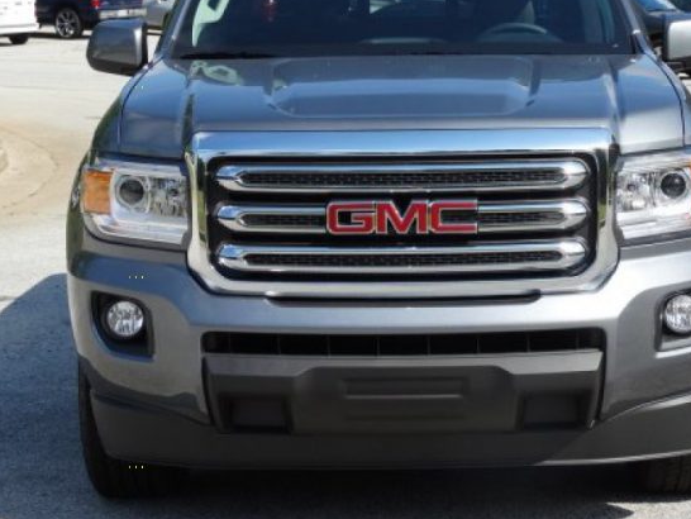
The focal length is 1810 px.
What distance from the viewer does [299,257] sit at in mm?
5083

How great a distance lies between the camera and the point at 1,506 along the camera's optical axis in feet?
18.7

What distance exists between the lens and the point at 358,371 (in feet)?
16.3

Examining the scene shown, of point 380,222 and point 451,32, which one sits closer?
point 380,222

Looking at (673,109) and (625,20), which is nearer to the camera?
(673,109)

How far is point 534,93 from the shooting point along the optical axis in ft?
17.6

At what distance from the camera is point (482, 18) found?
6.45m

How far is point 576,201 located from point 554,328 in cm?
38

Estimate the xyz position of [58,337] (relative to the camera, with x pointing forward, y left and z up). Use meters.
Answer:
(8.45, 1.33, -0.36)

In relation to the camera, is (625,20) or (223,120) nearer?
(223,120)

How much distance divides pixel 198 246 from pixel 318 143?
1.48 feet

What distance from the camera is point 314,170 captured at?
16.5 feet

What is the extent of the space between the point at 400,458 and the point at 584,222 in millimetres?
848

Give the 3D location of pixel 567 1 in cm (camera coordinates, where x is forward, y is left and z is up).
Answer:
(651, -80, 93)

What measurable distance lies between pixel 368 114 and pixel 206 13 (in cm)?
157

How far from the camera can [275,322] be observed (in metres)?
4.97

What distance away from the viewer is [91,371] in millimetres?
5347

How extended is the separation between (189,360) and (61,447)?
154 centimetres

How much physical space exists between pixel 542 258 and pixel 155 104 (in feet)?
4.19

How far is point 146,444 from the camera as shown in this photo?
5294mm

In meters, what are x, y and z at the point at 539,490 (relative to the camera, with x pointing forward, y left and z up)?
(5.84, -0.62, -0.74)
